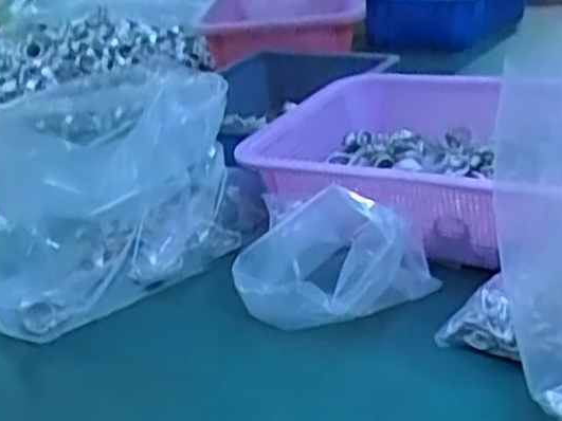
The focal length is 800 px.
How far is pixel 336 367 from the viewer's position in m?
0.484

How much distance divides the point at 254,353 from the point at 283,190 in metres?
0.144

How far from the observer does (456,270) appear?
22.46 inches

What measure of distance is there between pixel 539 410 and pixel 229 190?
34.2 cm

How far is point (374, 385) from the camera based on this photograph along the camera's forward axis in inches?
18.58

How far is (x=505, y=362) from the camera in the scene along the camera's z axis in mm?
458

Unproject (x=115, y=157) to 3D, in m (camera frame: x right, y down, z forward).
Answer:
(-0.124, -0.040, 0.605)

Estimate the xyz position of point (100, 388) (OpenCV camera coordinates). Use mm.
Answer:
(-112, 111, 499)

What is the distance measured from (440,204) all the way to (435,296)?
0.065 meters

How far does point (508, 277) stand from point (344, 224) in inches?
4.66

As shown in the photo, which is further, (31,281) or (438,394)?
(31,281)

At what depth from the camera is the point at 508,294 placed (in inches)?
18.40

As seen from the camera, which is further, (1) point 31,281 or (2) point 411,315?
(1) point 31,281

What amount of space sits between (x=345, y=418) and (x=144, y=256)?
22.3 cm

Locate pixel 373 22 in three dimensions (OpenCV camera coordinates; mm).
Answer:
(157, -320, 1359)

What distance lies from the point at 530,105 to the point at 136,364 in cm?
41.7

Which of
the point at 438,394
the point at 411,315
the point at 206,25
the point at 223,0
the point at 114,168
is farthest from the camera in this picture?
the point at 223,0

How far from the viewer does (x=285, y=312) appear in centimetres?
52.6

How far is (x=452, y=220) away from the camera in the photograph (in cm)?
54.2

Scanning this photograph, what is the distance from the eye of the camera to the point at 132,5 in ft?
4.267

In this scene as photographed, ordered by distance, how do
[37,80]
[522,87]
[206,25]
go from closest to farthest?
[522,87]
[37,80]
[206,25]

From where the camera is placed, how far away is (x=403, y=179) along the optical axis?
0.523m

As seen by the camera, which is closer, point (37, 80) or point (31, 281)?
point (31, 281)
